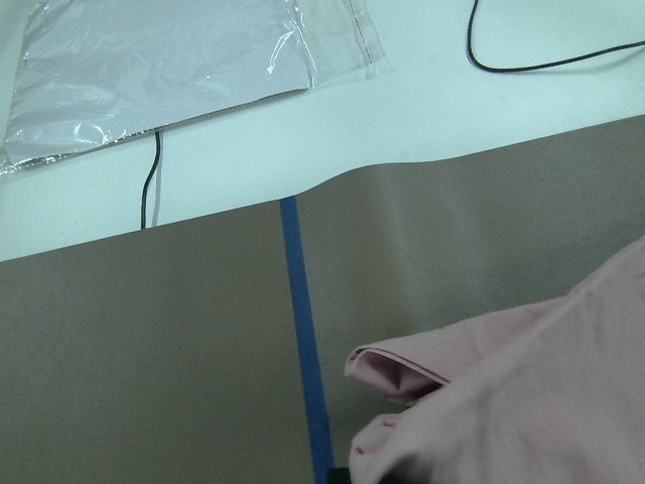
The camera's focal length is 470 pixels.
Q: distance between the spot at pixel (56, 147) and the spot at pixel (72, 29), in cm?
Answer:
Around 18.9 cm
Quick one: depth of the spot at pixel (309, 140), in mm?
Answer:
Around 434 mm
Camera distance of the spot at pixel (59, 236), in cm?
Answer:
Around 43.9 cm
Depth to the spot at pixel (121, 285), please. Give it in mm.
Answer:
Around 277 mm
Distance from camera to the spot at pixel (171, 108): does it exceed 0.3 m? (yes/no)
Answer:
Yes
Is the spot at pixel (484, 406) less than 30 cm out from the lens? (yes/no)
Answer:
Yes
